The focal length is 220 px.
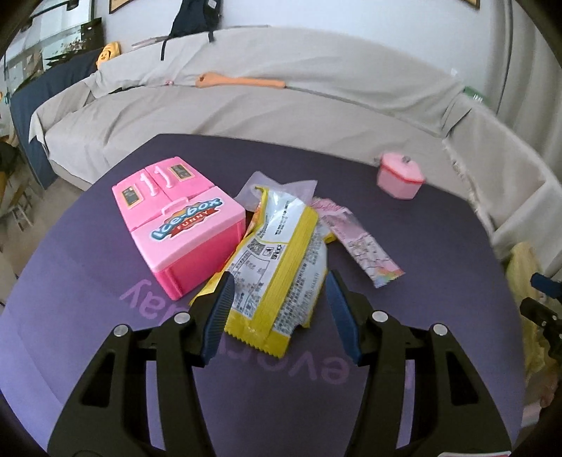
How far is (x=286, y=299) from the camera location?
124 mm

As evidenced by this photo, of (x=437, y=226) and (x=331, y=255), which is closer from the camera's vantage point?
(x=331, y=255)

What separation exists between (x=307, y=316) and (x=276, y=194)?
8.8cm

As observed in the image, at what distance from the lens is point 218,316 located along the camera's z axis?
86 millimetres

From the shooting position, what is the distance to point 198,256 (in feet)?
0.412

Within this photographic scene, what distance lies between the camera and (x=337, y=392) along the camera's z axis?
9.8 cm

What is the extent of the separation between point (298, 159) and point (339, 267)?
0.172m

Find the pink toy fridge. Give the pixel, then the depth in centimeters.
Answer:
(176,225), 12.3 centimeters

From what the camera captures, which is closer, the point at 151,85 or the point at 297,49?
the point at 297,49

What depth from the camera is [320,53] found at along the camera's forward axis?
0.627m

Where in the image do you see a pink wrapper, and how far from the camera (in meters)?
[362,246], 0.160 meters

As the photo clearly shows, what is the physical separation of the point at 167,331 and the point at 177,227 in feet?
0.233

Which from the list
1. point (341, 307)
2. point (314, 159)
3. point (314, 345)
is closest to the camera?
point (341, 307)

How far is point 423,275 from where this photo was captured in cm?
16.4

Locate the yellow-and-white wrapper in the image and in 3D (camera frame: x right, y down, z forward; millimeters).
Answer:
(281, 260), at (2, 23, 134)

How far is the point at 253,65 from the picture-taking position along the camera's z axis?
72.8cm

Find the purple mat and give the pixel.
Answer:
[105,253]

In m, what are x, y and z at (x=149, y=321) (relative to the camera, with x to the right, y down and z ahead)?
(-0.089, 0.066, 0.118)

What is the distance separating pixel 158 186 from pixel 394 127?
644 mm

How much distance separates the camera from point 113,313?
11.5 centimetres

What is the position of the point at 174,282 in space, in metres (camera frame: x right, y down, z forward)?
(-0.065, 0.036, 0.120)
